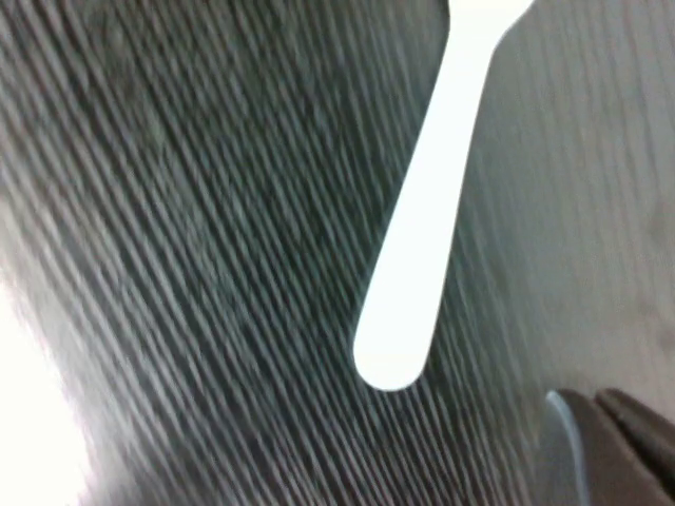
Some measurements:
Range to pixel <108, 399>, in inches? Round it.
8 inches
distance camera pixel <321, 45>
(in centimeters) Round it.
18 centimeters
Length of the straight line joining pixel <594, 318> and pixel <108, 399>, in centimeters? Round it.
16 centimeters
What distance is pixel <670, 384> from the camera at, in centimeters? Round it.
23 centimeters
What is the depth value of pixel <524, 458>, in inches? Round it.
9 inches
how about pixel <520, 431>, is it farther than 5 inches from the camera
Yep
